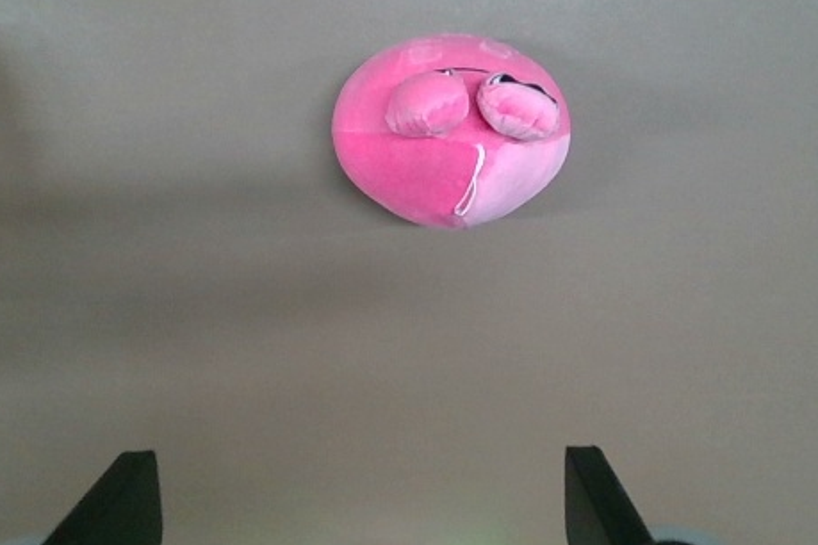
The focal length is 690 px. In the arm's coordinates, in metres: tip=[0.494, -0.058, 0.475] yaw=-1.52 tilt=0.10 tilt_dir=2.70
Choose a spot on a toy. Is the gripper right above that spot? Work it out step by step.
Toy: at (449, 123)
Spot straight below the gripper: (412, 192)
Offset right in the image: about 0.027 m
Offset up in the image: about 0.056 m
Image right, in the arm's axes = (cos(yaw), sin(yaw)) = (cos(-1.52), sin(-1.52)) = (0.051, -0.999)
Image up, in the arm's axes = (-sin(yaw), cos(yaw)) = (0.999, 0.051)
Move = offset right * image right + offset up * image up = 0.027 * (0.051, -0.999) + 0.056 * (0.999, 0.051) = (0.057, -0.024) m
Target = tip + move = (0.494, -0.058) + (0.057, -0.024) = (0.551, -0.082) m
Length of the move = sqrt(0.057^2 + (-0.024)^2) = 0.062 m
Lined up (within 0.02 m)? 0.062 >= 0.02, so no
